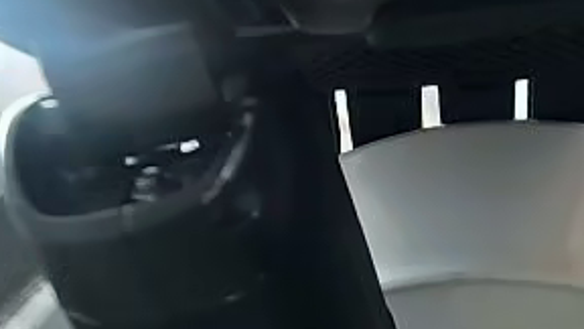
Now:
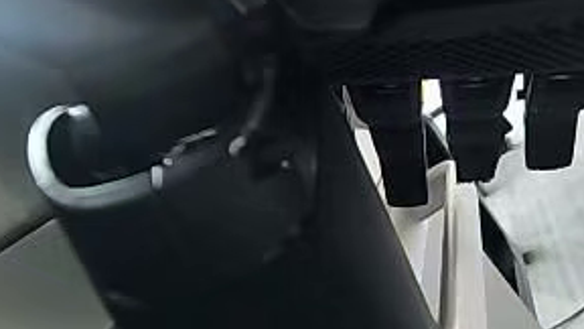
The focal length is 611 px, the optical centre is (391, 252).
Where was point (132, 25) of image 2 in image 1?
on the gripper
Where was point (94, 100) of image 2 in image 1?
on the gripper
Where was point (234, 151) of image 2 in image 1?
on the gripper
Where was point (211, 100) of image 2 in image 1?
on the gripper
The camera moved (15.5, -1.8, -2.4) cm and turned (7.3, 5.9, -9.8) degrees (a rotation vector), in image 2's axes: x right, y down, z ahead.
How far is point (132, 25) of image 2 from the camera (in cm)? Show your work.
In image 1: it moves with the camera, so can't triangulate
Depth by eye: about 5.3 cm
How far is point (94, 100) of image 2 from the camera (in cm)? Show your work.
In image 1: it moves with the camera, so can't triangulate
Depth by eye: about 5.8 cm
